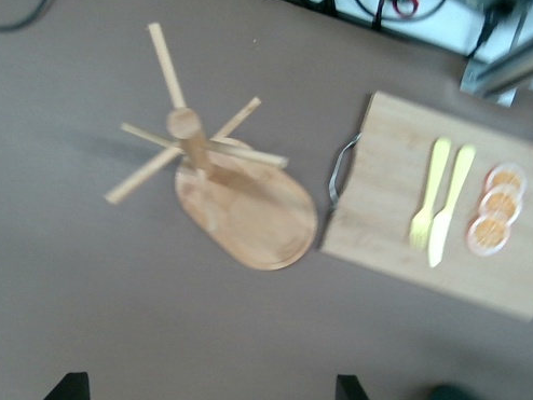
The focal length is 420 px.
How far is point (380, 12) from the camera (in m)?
0.60
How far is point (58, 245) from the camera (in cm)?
60.4
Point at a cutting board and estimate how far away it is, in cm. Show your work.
Pixel: (382, 195)
Endpoints: (427, 287), (481, 126)
Size in pixels = √((481 − 427)² + (287 − 126)²) = 170 px
Actual size ≈ 24.3 cm
Depth = focal length × actual size ÷ size in pixels = 420 × 24.3 ÷ 170 = 60.0 cm
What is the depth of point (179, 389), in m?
0.62
